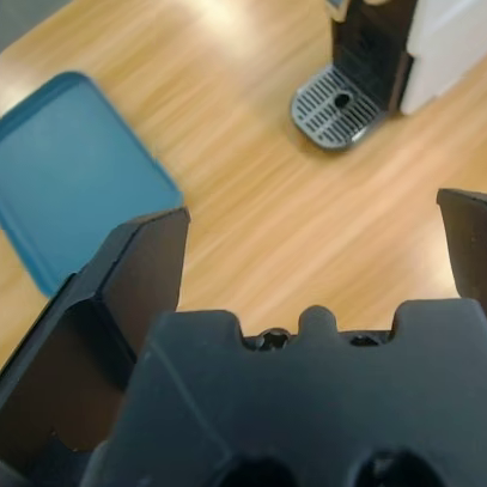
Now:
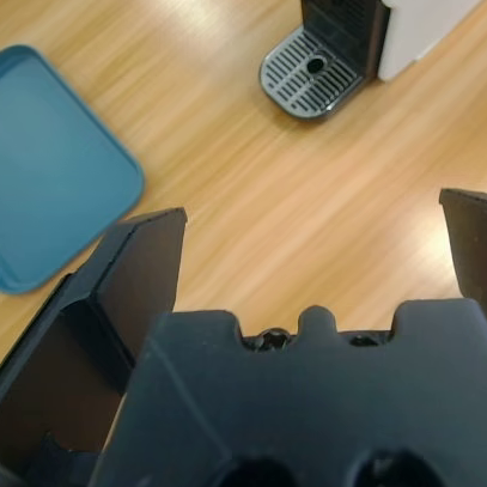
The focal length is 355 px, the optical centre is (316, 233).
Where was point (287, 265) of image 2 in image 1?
[310, 283]
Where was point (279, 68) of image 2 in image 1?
[308, 102]
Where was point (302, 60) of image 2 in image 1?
[330, 95]
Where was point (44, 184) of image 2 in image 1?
[92, 199]
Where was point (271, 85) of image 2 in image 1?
[300, 117]
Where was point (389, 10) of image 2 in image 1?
[413, 57]
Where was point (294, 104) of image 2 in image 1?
[321, 135]
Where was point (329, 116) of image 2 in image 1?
[353, 147]
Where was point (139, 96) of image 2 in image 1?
[180, 121]
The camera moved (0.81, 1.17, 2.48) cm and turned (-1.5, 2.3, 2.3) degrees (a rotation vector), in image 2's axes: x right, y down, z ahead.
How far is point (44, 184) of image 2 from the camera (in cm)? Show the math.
In image 1: (92, 199)
Lens distortion: small
Corrected for the turn = (92, 199) rotated by (1.5, -2.3, -2.3) degrees = (70, 198)
Disparity in x = 70 - 44 = 26 px
Pixels from centre = 70 - 316 = -246 px
Depth = (focal length * move right - pixels from centre * move ahead) / disparity = (355 * 0.81 - (-246) * 2.48) / 26 = (287.55 - (-610.08)) / 26 = 897.63 / 26 = 34.5 cm
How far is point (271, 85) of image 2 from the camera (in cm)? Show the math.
In image 1: (300, 117)
Lens distortion: small
Corrected for the turn = (300, 117) rotated by (1.5, -2.3, -2.3) degrees = (281, 107)
Disparity in y = 107 - 85 = 22 px
Pixels from centre = 107 - 233 = -126 px
Depth = (focal length * move down - pixels from centre * move ahead) / disparity = (355 * 1.17 - (-126) * 2.48) / 22 = (415.35 - (-312.48)) / 22 = 727.83 / 22 = 33.1 cm
